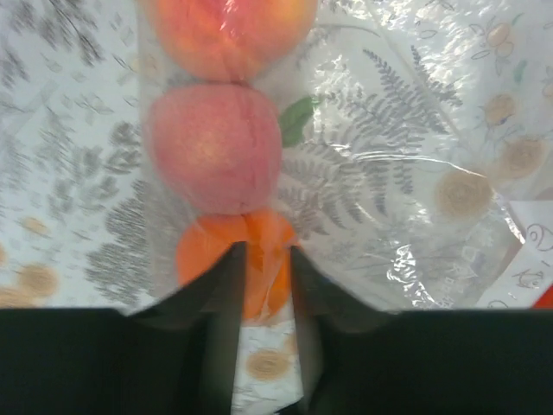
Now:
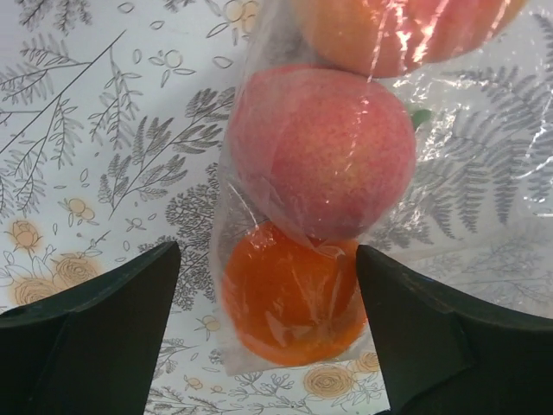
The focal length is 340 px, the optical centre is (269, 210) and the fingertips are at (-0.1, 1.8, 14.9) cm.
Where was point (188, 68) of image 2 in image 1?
[108, 109]
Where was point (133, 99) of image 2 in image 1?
[68, 135]
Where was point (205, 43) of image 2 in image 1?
[118, 89]
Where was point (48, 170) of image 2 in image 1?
[6, 196]
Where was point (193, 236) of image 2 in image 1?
[131, 242]
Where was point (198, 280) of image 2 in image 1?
[140, 280]
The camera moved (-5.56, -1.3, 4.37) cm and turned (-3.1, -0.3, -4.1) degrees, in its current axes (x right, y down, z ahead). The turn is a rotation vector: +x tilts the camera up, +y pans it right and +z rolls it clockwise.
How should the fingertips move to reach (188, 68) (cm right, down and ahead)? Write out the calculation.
In image 1: (108, 109)
Lens distortion: small
Corrected for the turn = (108, 109) rotated by (3.1, 0.3, 4.1) degrees = (116, 77)
Parallax in x = 116 - 188 = -72 px
Pixels from centre = 116 - 269 = -153 px
Depth = (focal length * move right - pixels from centre * move ahead) / parallax = (340 * (-5.56) - (-153) * 4.37) / (-72) = (-1890.4 - (-668.61)) / (-72) = -1221.79 / (-72) = 17.0 cm
Right of the camera = (x - centre x) * depth / focal length = (188 - 269) * 17.0 / 340 = -4.0 cm
Down from the camera = (y - centre y) * depth / focal length = (68 - 210) * 17.0 / 340 = -7.1 cm
Offset = (right, down, depth) - fingertips = (-4.0, -7.1, 17.0) - (-0.1, 1.8, 14.9) = (-3.9, -8.9, 2.1) cm
Would closing now pinch that exact spot? no
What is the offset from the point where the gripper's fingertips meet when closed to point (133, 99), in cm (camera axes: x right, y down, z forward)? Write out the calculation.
In image 1: (68, 135)
Lens distortion: small
Corrected for the turn = (68, 135) rotated by (3.1, 0.3, 4.1) degrees = (74, 101)
Parallax in x = 74 - 133 = -59 px
Pixels from centre = 74 - 269 = -195 px
Depth = (focal length * move right - pixels from centre * move ahead) / parallax = (340 * (-5.56) - (-195) * 4.37) / (-59) = (-1890.4 - (-852.15)) / (-59) = -1038.25 / (-59) = 17.6 cm
Right of the camera = (x - centre x) * depth / focal length = (133 - 269) * 17.6 / 340 = -7.0 cm
Down from the camera = (y - centre y) * depth / focal length = (99 - 210) * 17.6 / 340 = -5.7 cm
Offset = (right, down, depth) - fingertips = (-7.0, -5.7, 17.6) - (-0.1, 1.8, 14.9) = (-6.9, -7.5, 2.7) cm
Would closing now pinch that exact spot? no
